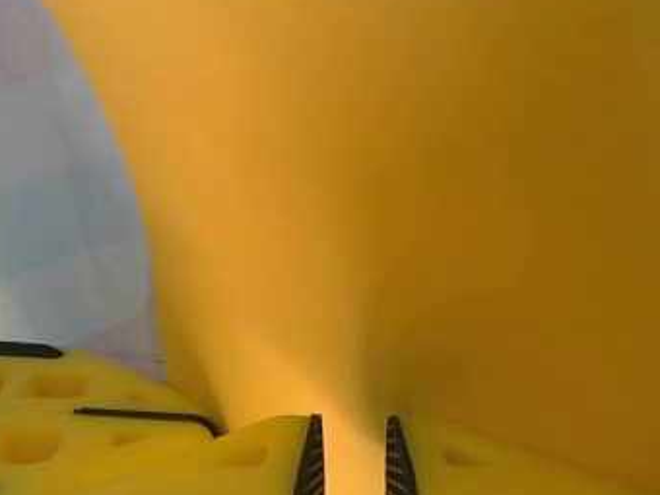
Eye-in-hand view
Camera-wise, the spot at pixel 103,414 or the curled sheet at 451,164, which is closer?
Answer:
curled sheet at 451,164
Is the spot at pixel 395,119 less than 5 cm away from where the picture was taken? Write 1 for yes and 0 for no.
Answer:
0
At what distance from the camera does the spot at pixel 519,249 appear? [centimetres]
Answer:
7
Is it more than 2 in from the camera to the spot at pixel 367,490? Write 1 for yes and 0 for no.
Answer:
1
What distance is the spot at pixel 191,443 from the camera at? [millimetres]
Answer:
124
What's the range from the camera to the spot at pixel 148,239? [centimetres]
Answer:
13
